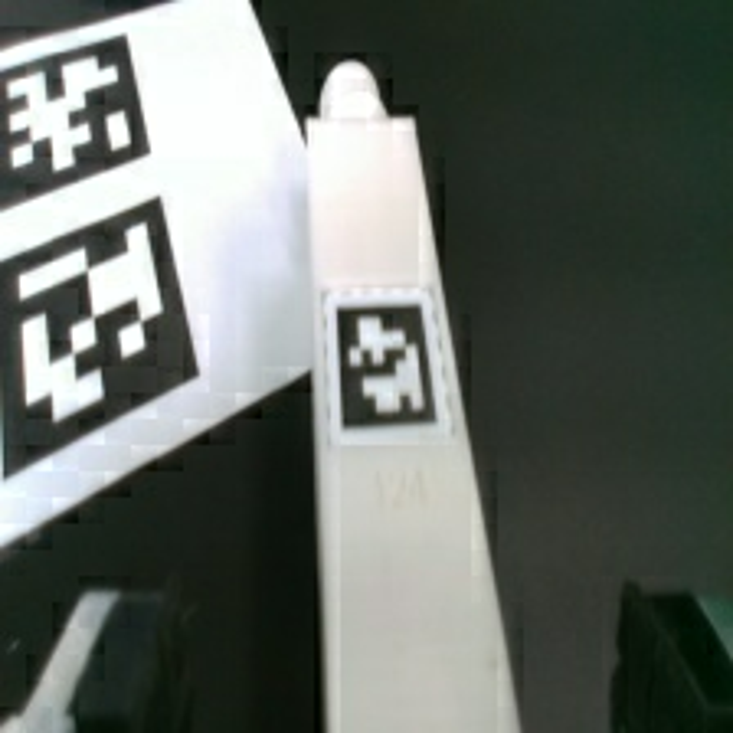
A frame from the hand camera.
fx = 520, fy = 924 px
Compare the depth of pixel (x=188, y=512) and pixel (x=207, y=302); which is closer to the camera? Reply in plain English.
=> For pixel (x=188, y=512) versus pixel (x=207, y=302), closer to the camera is pixel (x=188, y=512).
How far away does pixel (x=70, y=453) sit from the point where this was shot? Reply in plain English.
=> The image puts pixel (x=70, y=453) at a depth of 13.2 cm.
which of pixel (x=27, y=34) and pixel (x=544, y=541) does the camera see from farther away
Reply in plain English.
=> Out of pixel (x=27, y=34) and pixel (x=544, y=541), the one further from the camera is pixel (x=27, y=34).
